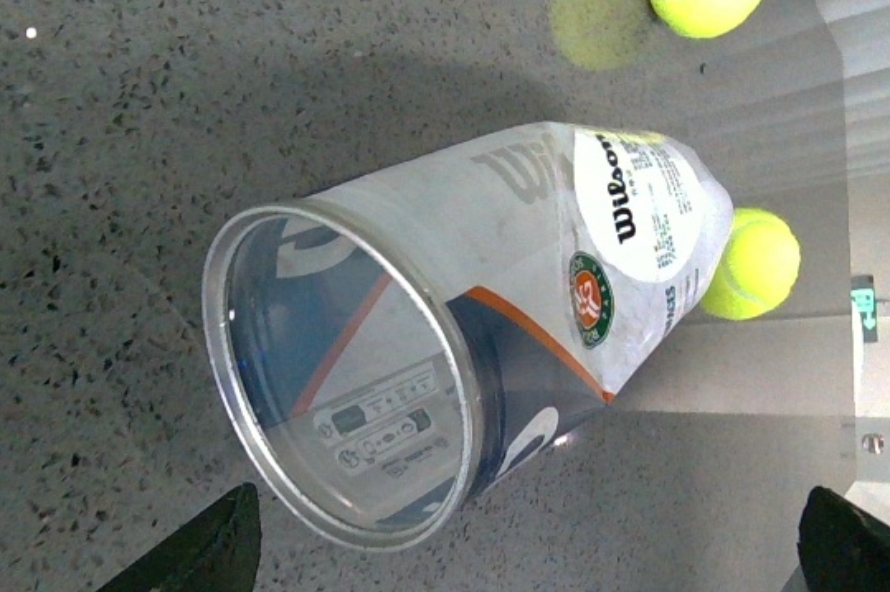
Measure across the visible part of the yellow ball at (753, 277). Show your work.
Actual size ≈ 6.4 cm
Edge pixels: (737, 319), (777, 217)
Size in pixels = √((777 − 737)² + (319 − 217)²) = 110 px
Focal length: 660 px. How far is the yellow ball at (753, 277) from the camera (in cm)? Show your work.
Distance from the camera = focal length × actual size ÷ size in pixels = 660 × 6.4 ÷ 110 = 38.4 cm
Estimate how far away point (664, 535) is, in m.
0.40
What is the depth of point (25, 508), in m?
0.13
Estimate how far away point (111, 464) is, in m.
0.14
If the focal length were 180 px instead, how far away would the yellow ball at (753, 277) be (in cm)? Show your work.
Distance from the camera = focal length × actual size ÷ size in pixels = 180 × 6.4 ÷ 110 = 10.5 cm
